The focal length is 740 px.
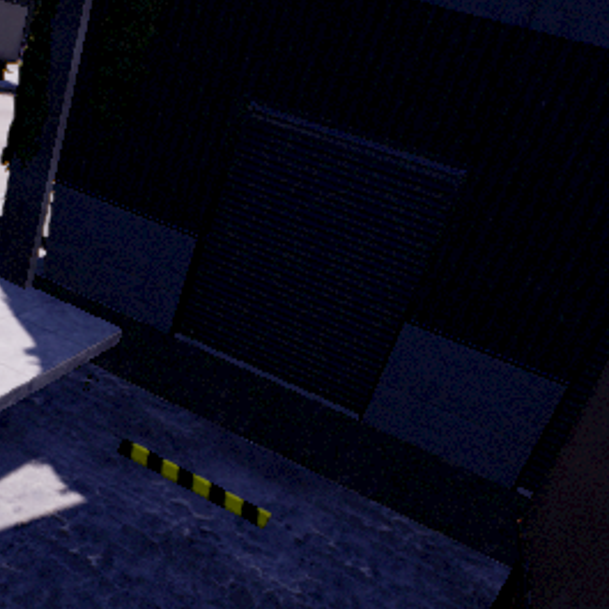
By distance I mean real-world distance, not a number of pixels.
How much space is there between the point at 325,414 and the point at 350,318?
1374 millimetres

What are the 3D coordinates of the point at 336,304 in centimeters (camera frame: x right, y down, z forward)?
(34, 4, 1021)

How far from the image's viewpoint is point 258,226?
10.3 meters

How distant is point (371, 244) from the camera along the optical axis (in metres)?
9.95

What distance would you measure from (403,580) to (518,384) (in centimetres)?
277

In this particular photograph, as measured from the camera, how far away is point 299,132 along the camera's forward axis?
32.6 feet

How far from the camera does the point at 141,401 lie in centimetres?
1132

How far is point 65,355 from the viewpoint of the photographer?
9373 mm

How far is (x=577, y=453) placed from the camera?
26.6ft

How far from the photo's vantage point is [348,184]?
989 cm

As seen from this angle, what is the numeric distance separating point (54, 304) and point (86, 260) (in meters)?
0.84

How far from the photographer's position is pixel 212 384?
10.7m

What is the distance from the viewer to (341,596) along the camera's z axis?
8340 mm

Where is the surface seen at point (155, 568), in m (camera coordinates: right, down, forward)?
(-1.59, 2.80, 7.39)

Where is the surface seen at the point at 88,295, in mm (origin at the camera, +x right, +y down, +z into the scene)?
(-3376, -126, 10961)
